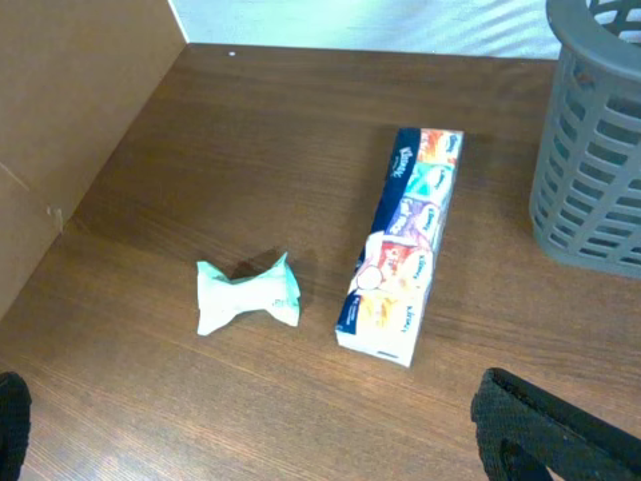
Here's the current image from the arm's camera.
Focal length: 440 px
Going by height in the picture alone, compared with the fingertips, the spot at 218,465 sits lower.
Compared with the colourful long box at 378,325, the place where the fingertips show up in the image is lower.
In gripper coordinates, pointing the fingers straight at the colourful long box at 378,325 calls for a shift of 106 millimeters right and 176 millimeters down.
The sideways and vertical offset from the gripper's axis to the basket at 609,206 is 259 millimeters right and 46 millimeters down.
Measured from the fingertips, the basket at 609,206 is 351 millimeters away.
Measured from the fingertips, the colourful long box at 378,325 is 331 millimeters away.
